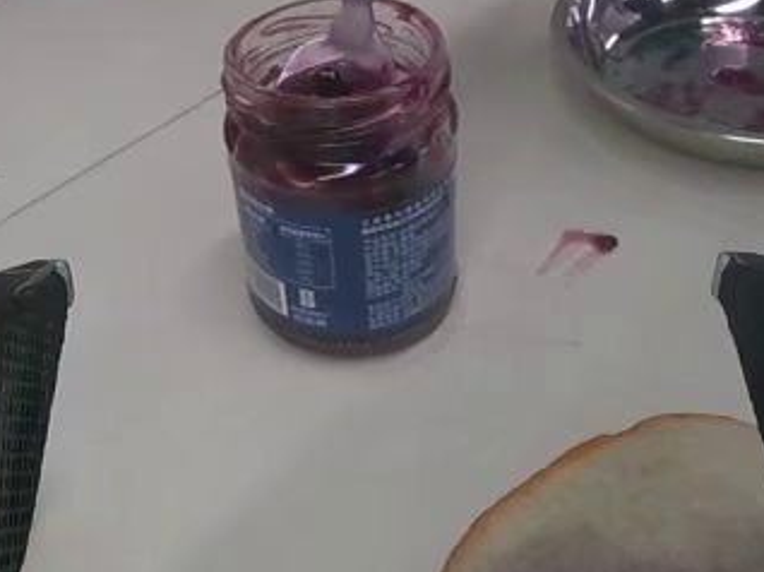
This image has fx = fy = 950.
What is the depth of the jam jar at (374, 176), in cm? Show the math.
Real size ≈ 5.1 cm
Edges: (234, 176), (452, 176)
Size in pixels = 452 - 234 = 218 px
Distance from the camera = focal length · real size / size in pixels = 950 · 5.1 / 218 = 22.2 cm
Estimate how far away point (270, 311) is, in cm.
24.6
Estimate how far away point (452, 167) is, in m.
0.23
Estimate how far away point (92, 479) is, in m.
0.22
